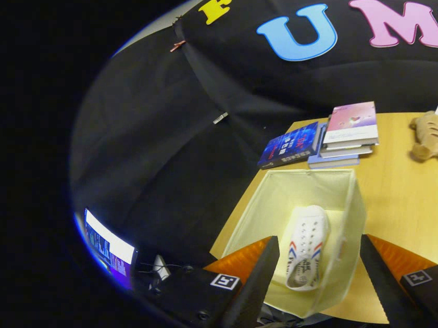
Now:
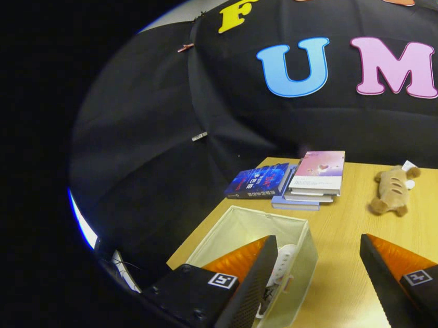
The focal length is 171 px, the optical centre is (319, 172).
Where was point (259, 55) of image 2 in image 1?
[259, 30]
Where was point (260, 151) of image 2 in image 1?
[285, 118]
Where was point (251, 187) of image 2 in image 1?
[284, 152]
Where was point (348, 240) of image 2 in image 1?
[394, 193]
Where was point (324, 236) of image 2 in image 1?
[370, 189]
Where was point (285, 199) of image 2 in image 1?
[321, 157]
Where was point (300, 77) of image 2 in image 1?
[309, 41]
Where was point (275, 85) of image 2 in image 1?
[285, 52]
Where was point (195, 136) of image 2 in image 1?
[216, 119]
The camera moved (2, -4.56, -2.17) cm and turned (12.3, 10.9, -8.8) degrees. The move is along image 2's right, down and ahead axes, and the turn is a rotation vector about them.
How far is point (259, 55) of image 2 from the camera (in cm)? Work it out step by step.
Same point in image 1: (259, 30)
Lens distortion: too large to triangulate
Depth by eye ≈ 58.3 cm
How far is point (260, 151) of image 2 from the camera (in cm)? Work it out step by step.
Same point in image 1: (285, 118)
Lens distortion: too large to triangulate
Depth by eye ≈ 95.4 cm
